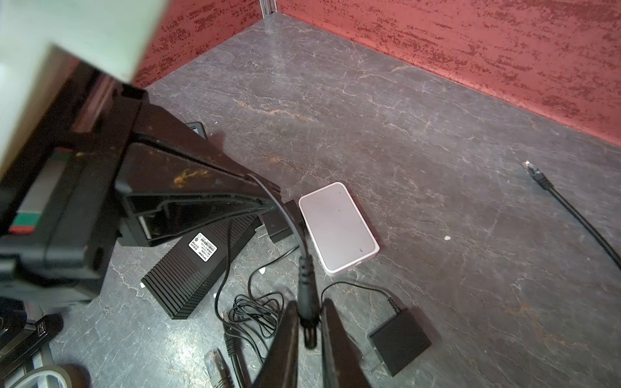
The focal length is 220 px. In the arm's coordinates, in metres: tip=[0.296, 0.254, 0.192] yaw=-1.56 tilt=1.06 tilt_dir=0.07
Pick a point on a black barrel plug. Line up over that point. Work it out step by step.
Black barrel plug: pixel (306, 288)
Spot straight below the gripper: (304, 312)
Gap right in the image ~ 0.001 m
Gap up in the image ~ 0.008 m
Image right, in the arm's axes = (cos(yaw), sin(yaw)) = (cos(-1.56), sin(-1.56)) = (0.011, -1.000)
Image up, in the arm's axes = (-sin(yaw), cos(yaw)) = (1.000, 0.011)
Move = gap right * image right + gap up * image up = 0.001 * (0.011, -1.000) + 0.008 * (1.000, 0.011) = (0.008, -0.001) m
Goal = tip + move = (0.296, 0.254) + (0.008, -0.001) = (0.304, 0.253) m
Length of the move = sqrt(0.008**2 + (-0.001)**2) = 0.008 m
Lined up to begin with (within 0.02 m)? 0.008 < 0.02, so yes
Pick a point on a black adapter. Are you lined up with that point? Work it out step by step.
Black adapter: pixel (399, 343)
Spot straight below the gripper: (304, 312)
Gap right in the image ~ 0.074 m
Gap up in the image ~ -0.011 m
Image right, in the arm's axes = (cos(yaw), sin(yaw)) = (cos(-1.56), sin(-1.56)) = (0.011, -1.000)
Image up, in the arm's axes = (-sin(yaw), cos(yaw)) = (1.000, 0.011)
Move = gap right * image right + gap up * image up = 0.074 * (0.011, -1.000) + (-0.011) * (1.000, 0.011) = (-0.010, -0.074) m
Goal = tip + move = (0.296, 0.254) + (-0.010, -0.074) = (0.286, 0.180) m
Length of the move = sqrt((-0.010)**2 + (-0.074)**2) = 0.075 m
Lined up (within 0.02 m)? 0.075 >= 0.02, so no
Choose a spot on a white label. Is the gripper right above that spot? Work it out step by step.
White label: pixel (203, 246)
Spot straight below the gripper: (304, 312)
Gap right in the image ~ -0.147 m
Gap up in the image ~ 0.088 m
Image right, in the arm's axes = (cos(yaw), sin(yaw)) = (cos(-1.56), sin(-1.56)) = (0.011, -1.000)
Image up, in the arm's axes = (-sin(yaw), cos(yaw)) = (1.000, 0.011)
Move = gap right * image right + gap up * image up = -0.147 * (0.011, -1.000) + 0.088 * (1.000, 0.011) = (0.086, 0.148) m
Goal = tip + move = (0.296, 0.254) + (0.086, 0.148) = (0.382, 0.402) m
Length of the move = sqrt(0.086**2 + 0.148**2) = 0.171 m
Lined up (within 0.02 m)? 0.171 >= 0.02, so no
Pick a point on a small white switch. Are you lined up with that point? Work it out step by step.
Small white switch: pixel (335, 228)
Spot straight below the gripper: (304, 312)
Gap right in the image ~ 0.022 m
Gap up in the image ~ 0.104 m
Image right, in the arm's axes = (cos(yaw), sin(yaw)) = (cos(-1.56), sin(-1.56)) = (0.011, -1.000)
Image up, in the arm's axes = (-sin(yaw), cos(yaw)) = (1.000, 0.011)
Move = gap right * image right + gap up * image up = 0.022 * (0.011, -1.000) + 0.104 * (1.000, 0.011) = (0.104, -0.021) m
Goal = tip + move = (0.296, 0.254) + (0.104, -0.021) = (0.400, 0.233) m
Length of the move = sqrt(0.104**2 + (-0.021)**2) = 0.106 m
Lined up (within 0.02 m)? 0.106 >= 0.02, so no
